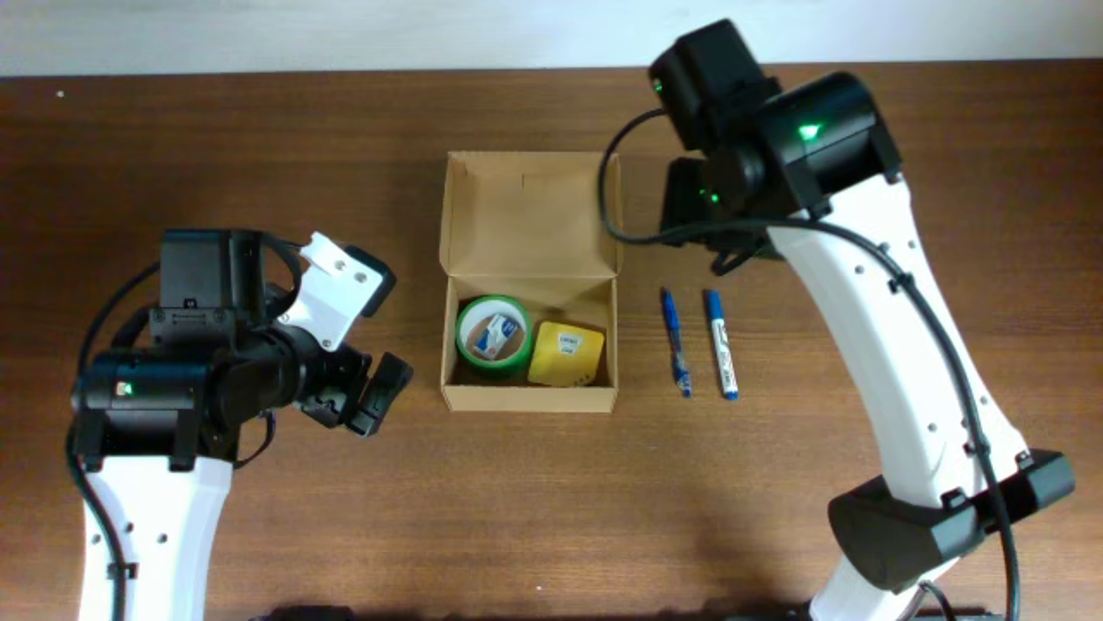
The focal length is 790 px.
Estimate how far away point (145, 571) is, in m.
0.401
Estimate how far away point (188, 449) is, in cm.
41.6
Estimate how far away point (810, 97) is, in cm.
43.4
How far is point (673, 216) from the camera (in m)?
0.609
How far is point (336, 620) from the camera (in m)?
0.685
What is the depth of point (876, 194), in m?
0.427
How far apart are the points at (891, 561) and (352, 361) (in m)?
0.387
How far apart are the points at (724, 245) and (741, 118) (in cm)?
18.1
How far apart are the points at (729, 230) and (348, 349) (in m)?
0.293
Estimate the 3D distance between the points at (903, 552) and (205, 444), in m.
0.393
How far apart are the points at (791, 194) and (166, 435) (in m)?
0.356
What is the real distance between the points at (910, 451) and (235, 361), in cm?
39.0
